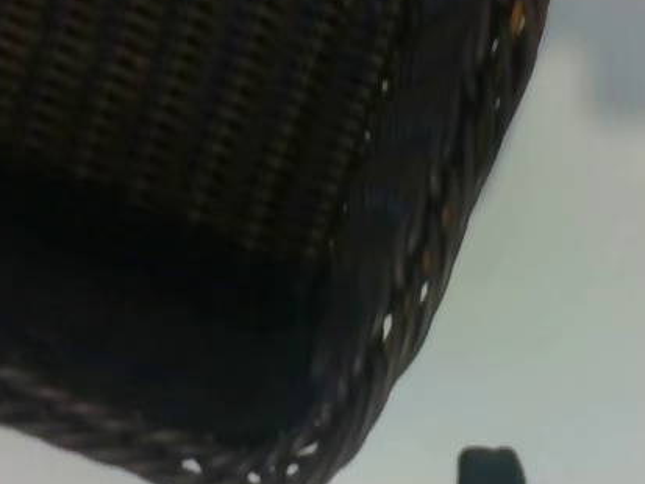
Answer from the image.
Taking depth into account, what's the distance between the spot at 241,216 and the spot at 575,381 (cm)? 14.1 cm
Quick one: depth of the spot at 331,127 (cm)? 29.6 cm
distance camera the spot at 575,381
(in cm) 29.9 cm
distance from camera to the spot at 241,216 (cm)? 29.8 cm
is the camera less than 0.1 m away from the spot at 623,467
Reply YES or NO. NO
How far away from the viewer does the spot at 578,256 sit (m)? 0.300 m
